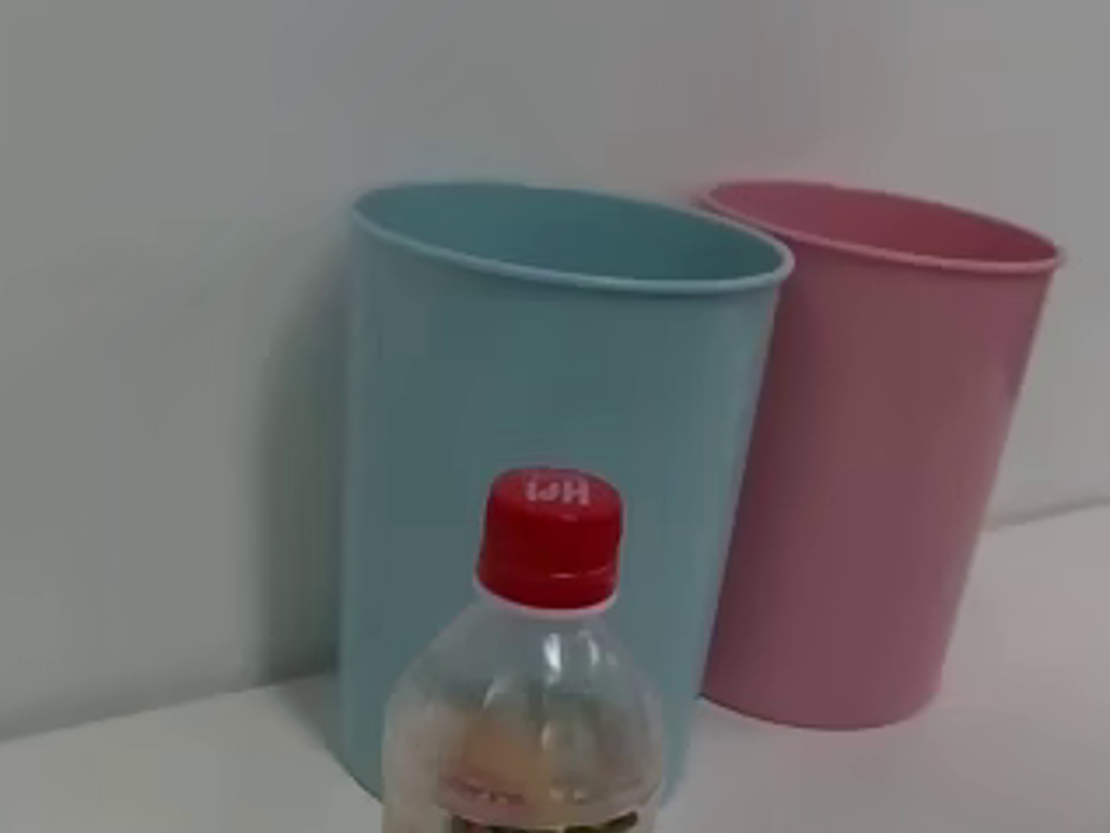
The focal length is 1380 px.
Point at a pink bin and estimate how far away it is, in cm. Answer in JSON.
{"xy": [863, 446], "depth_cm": 57.8}
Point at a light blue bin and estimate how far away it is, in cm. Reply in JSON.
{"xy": [551, 365], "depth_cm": 44.9}
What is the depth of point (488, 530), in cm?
30.1
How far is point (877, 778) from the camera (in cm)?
60.8
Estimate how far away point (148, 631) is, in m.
0.57
